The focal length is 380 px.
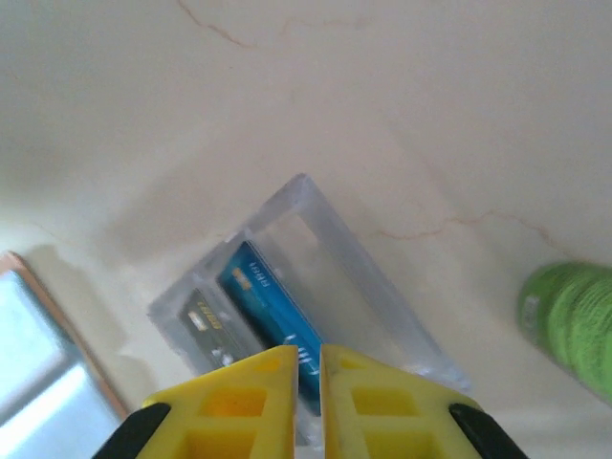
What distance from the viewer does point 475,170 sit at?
190 mm

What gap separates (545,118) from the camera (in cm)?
18.4

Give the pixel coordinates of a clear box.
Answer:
(382, 296)

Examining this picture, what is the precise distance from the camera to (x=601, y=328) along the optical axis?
0.124 metres

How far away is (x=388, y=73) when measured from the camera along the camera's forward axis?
0.197 meters

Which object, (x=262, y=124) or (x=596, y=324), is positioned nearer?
(x=596, y=324)

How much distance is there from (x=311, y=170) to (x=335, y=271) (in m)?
0.056

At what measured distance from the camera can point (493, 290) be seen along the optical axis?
0.622 feet

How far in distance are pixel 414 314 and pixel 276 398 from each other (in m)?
0.146

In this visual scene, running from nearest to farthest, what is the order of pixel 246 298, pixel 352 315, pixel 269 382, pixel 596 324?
pixel 269 382, pixel 596 324, pixel 246 298, pixel 352 315

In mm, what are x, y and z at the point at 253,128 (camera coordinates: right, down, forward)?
(-28, -57, 211)

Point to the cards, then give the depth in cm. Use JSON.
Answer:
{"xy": [273, 311], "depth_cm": 16.5}

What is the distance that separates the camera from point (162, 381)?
0.732 feet

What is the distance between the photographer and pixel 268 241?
21.0 cm

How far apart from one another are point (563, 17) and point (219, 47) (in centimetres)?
17.8

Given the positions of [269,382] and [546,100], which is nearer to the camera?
[269,382]

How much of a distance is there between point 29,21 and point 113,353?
0.216 m

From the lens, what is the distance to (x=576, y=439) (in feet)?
0.601

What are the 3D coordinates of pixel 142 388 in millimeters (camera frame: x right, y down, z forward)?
(-97, 96, 225)
